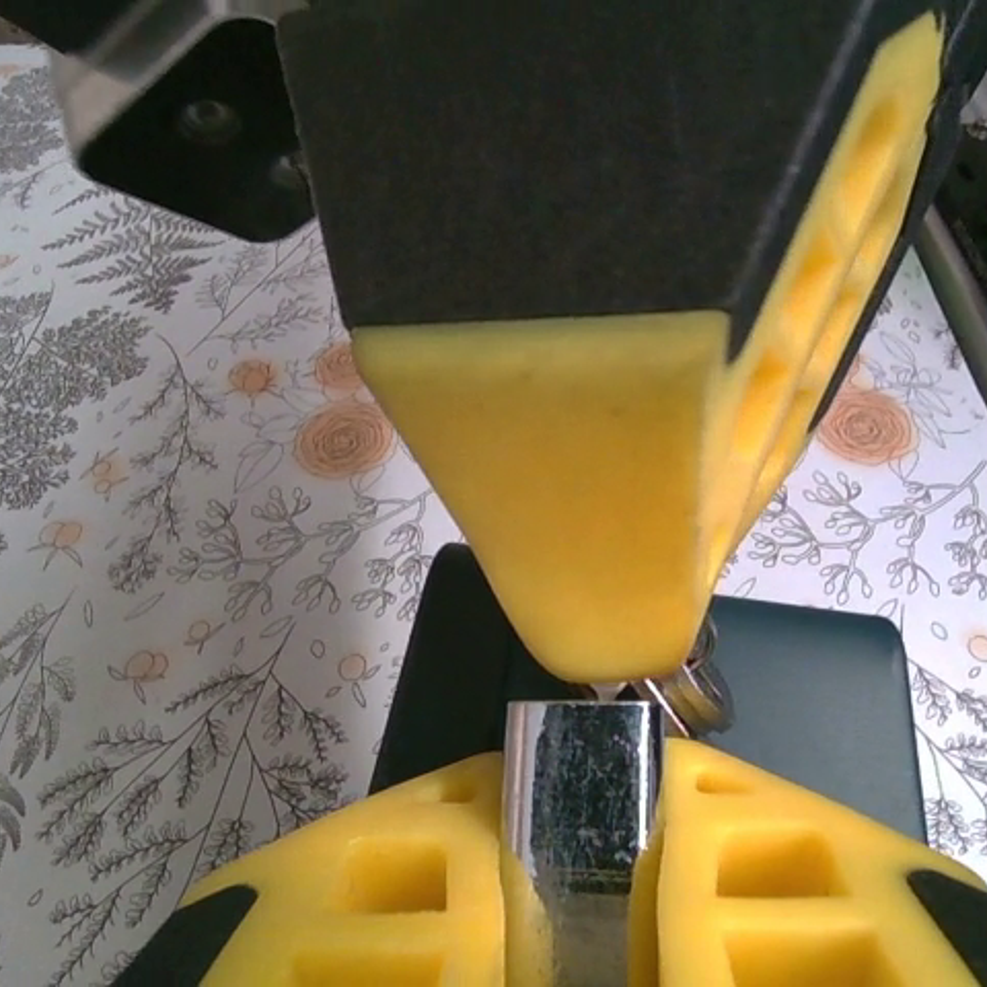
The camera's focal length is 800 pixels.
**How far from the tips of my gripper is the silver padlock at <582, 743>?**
1 in

